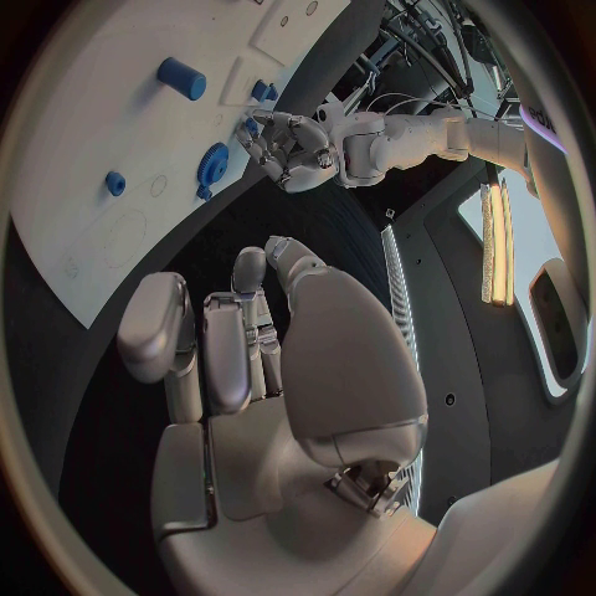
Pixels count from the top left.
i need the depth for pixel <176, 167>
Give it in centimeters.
15.2 cm
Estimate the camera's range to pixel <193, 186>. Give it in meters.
0.209 m
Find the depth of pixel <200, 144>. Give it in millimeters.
163 mm
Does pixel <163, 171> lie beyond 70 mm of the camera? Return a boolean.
True
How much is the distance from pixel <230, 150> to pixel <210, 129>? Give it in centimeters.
8.2 cm
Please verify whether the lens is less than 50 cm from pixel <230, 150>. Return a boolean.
True
